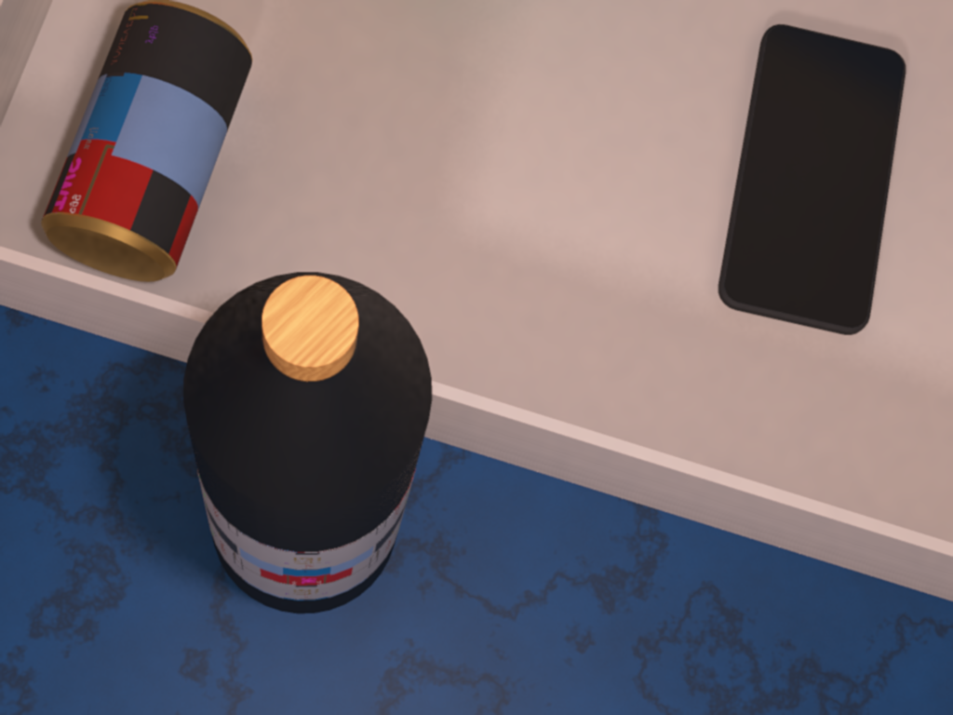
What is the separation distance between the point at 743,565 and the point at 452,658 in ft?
0.49

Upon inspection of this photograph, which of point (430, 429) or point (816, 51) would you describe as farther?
point (816, 51)

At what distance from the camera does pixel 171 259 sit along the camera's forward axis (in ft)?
2.79

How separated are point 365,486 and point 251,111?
1.127 ft

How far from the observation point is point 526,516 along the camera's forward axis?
87.8cm

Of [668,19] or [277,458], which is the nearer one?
[277,458]

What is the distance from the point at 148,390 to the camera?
878mm

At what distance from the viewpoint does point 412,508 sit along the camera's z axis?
2.868ft

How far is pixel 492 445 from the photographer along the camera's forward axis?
0.86 meters

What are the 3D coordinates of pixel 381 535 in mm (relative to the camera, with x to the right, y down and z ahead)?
(-39, 72, 740)

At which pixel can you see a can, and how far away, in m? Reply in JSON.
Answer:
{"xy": [148, 141], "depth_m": 0.842}

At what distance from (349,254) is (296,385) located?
324mm

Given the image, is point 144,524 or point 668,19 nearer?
point 144,524

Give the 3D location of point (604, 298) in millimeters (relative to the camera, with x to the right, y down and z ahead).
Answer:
(64, -30, 911)

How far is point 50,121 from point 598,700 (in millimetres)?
391

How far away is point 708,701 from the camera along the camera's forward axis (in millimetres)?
861

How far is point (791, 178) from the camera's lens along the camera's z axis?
3.054 feet

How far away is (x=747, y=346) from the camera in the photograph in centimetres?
91.1
